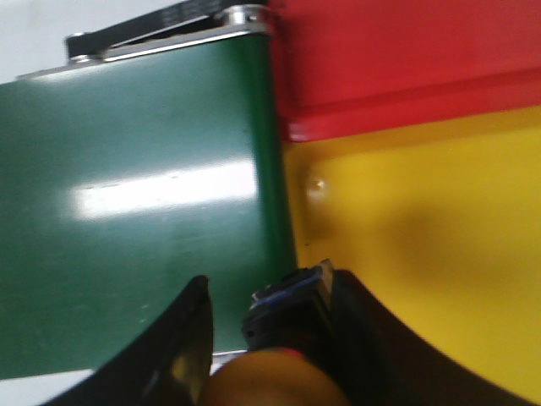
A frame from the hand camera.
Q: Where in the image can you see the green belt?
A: no green belt in view
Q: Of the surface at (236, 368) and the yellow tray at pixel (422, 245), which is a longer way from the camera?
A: the yellow tray at pixel (422, 245)
